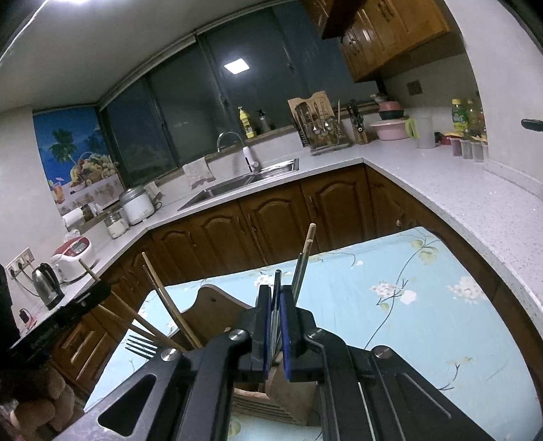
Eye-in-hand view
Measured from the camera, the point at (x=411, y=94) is 1.06 m away.
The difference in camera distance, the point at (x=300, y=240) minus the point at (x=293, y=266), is 0.79 m.
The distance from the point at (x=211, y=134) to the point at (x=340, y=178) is 1.22 m.
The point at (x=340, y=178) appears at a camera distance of 1.09 m.
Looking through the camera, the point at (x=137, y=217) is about 1.58 m away.
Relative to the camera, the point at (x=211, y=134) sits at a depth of 1.76 m.
